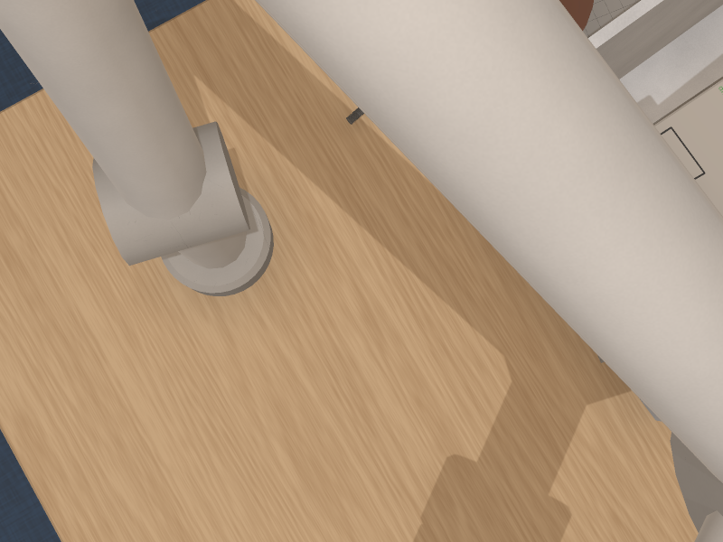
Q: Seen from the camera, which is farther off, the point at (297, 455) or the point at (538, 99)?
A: the point at (297, 455)
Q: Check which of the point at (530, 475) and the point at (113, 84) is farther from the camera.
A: the point at (530, 475)
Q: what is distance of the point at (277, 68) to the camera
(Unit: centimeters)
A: about 60.6 centimeters
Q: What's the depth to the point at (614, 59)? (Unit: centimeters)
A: about 47.0 centimeters
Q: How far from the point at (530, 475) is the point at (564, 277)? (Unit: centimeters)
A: about 42.6 centimeters
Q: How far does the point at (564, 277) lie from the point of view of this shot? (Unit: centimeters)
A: about 18.1 centimeters
